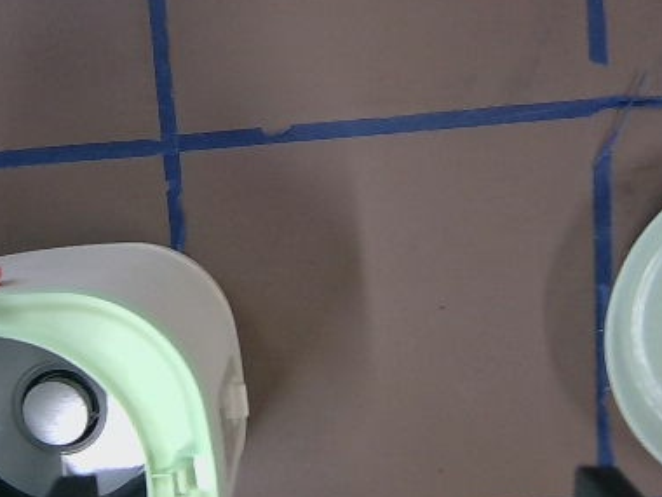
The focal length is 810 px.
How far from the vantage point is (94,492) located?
143 mm

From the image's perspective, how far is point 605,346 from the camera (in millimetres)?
459

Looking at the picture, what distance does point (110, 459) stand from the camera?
43.3 centimetres

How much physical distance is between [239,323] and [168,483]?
172 millimetres

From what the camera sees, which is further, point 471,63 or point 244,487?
point 244,487

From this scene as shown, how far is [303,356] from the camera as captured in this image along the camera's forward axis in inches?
19.18

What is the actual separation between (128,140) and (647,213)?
30.1 centimetres

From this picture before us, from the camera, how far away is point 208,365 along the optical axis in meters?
0.359

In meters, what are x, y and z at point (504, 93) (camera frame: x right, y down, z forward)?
(0.097, -0.087, 0.455)

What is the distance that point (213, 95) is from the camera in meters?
0.456

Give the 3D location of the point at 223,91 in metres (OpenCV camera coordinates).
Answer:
(-0.062, -0.090, 0.456)

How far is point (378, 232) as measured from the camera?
1.548 feet

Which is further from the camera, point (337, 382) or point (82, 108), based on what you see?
point (337, 382)

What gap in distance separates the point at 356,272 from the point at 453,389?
0.091m

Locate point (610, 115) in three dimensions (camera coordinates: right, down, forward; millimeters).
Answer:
(156, -74, 458)

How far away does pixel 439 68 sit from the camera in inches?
17.82

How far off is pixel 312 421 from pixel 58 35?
0.897ft

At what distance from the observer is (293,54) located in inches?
17.77

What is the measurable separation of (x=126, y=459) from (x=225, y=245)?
0.429 ft

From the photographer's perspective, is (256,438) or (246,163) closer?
(246,163)

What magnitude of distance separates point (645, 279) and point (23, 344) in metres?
0.342
